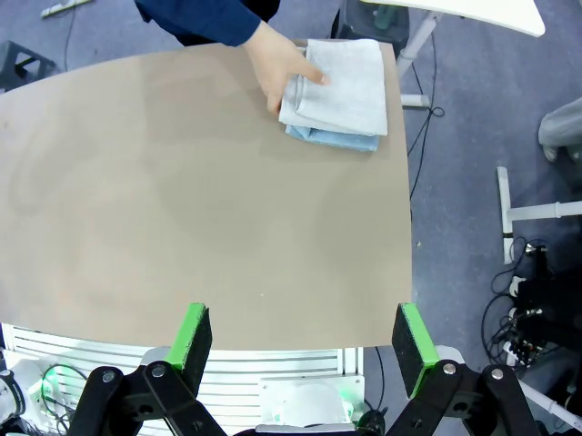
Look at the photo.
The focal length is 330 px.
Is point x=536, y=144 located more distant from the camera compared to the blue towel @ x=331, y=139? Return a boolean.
True
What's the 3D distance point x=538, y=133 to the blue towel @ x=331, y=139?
Around 1626 millimeters.
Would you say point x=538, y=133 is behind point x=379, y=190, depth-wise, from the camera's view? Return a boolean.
True
